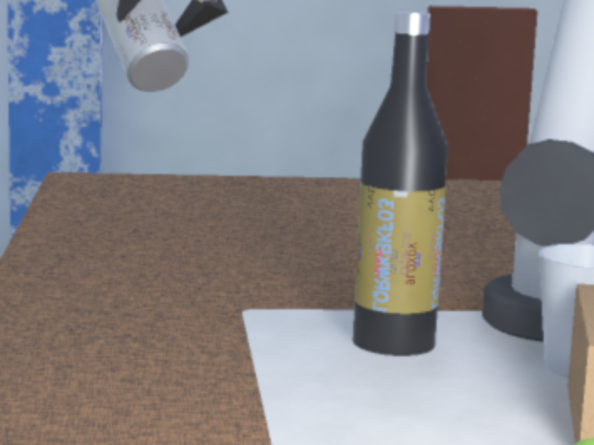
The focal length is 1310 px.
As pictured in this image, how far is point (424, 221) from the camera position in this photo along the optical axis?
1.150m

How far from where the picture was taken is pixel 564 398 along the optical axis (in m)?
1.084

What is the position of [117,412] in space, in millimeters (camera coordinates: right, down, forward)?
(-139, 148, 1012)

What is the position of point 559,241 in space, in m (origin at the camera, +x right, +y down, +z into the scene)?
(0.241, 0.018, 1.215)

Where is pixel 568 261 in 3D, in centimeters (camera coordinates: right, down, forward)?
(24.2, 3.5, 117.8)

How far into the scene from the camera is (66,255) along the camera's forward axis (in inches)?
58.13

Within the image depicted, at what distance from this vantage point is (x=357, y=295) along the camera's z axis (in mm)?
1188

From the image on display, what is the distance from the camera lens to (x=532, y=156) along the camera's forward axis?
1206mm

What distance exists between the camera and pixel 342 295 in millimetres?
1360

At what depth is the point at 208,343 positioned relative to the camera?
3.893 feet

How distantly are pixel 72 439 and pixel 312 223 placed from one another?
765 millimetres

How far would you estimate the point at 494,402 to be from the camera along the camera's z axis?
1.069 m

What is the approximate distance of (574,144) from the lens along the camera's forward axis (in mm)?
1199

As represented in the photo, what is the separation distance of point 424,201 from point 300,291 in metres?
0.262
